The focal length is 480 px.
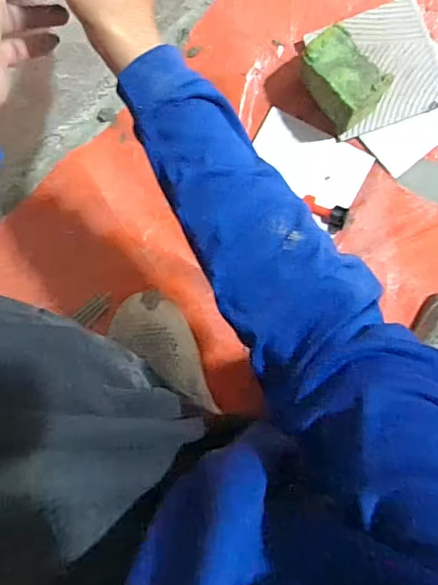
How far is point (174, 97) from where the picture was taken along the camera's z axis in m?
0.283

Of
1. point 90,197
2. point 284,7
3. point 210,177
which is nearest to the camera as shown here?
point 210,177

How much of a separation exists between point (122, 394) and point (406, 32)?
0.517 m

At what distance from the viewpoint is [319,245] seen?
1.023 feet

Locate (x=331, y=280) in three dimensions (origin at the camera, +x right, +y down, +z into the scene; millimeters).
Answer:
(72, -10, 310)

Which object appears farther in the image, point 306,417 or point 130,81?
point 306,417

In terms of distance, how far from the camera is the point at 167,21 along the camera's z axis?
0.592 metres

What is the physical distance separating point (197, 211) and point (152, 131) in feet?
0.192

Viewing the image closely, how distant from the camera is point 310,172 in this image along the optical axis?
0.599 m

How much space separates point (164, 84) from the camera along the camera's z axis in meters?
0.279

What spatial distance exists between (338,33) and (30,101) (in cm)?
37.8

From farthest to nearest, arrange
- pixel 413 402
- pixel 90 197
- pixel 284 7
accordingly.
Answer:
pixel 90 197, pixel 284 7, pixel 413 402

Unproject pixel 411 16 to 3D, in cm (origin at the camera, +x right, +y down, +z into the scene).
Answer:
(24.3, -34.6, 53.3)

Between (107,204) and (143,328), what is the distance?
172mm

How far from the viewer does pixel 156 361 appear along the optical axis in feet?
2.101

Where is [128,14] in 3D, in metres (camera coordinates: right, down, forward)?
(-0.057, -0.170, 0.271)

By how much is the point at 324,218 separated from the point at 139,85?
0.370 metres

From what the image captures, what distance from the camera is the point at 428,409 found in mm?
267

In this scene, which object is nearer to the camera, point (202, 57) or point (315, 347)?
point (315, 347)

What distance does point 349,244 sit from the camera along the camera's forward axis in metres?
0.604

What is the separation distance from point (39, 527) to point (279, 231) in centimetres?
23.4

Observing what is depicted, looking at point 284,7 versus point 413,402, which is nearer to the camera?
point 413,402

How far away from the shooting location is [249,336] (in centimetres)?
33.9
